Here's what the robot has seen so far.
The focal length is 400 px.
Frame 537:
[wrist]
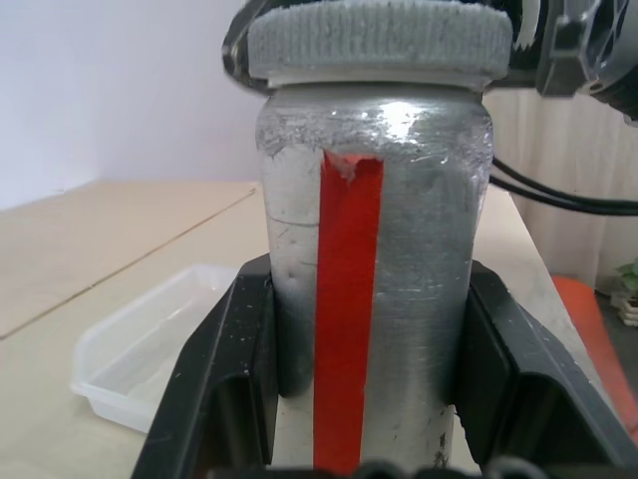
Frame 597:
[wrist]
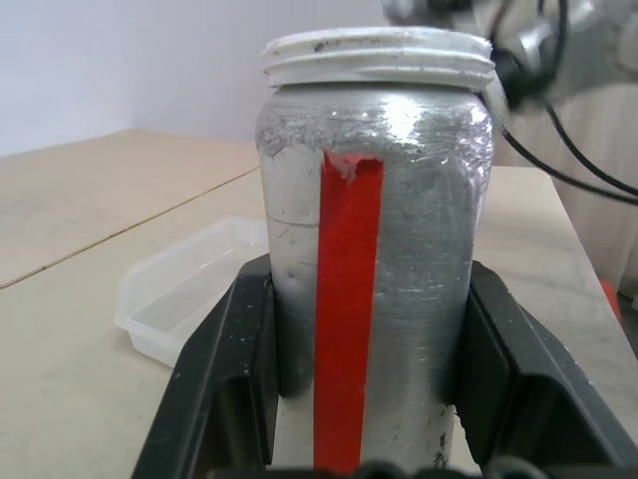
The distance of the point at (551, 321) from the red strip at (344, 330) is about 23 cm.
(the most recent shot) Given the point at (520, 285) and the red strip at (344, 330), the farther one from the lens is the point at (520, 285).
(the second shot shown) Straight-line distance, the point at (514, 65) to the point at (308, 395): 26 cm.
